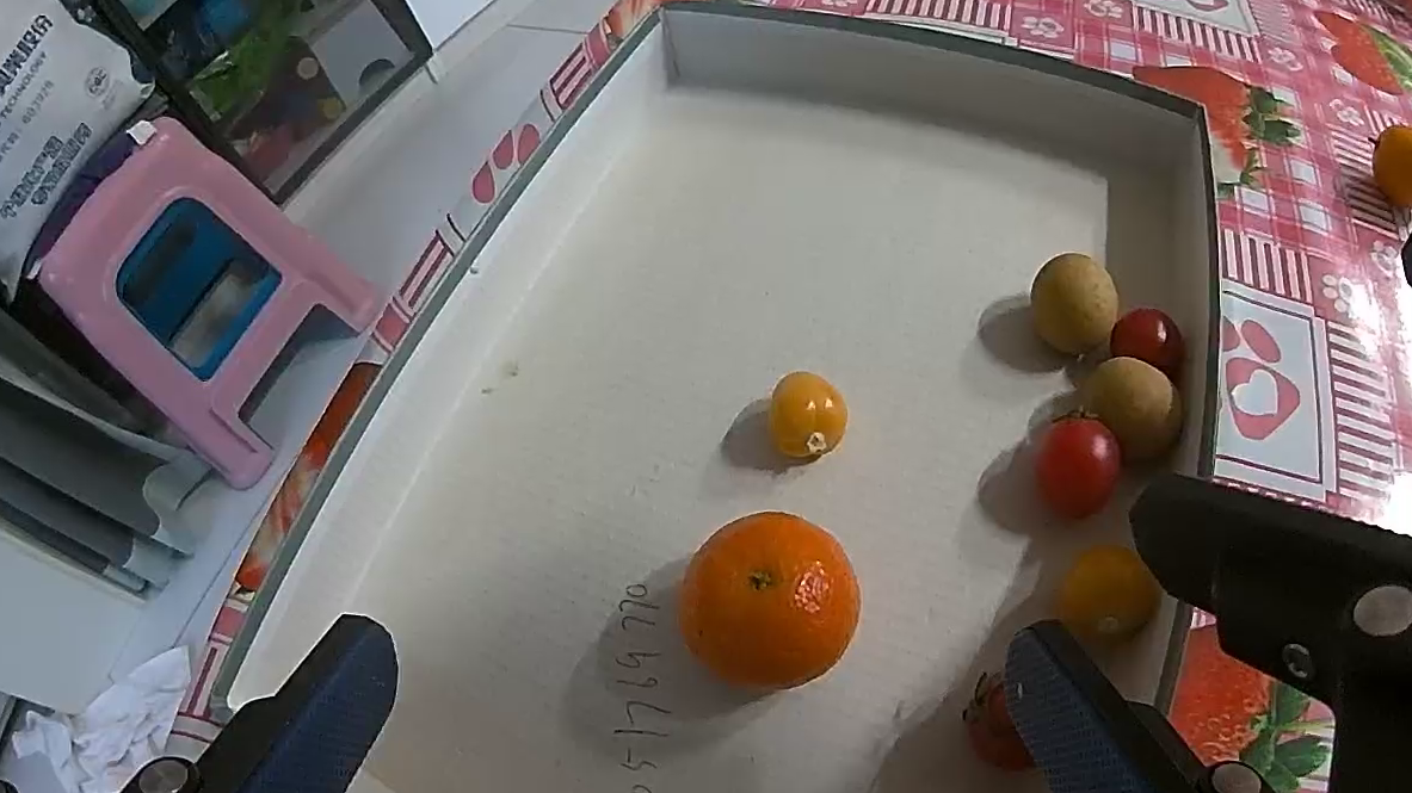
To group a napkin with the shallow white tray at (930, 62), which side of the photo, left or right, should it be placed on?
right
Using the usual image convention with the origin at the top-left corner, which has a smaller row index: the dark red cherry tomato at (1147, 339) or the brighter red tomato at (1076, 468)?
the dark red cherry tomato
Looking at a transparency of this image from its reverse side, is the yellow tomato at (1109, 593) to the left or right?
left
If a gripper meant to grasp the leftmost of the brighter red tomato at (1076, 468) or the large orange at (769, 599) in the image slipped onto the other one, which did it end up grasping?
the brighter red tomato
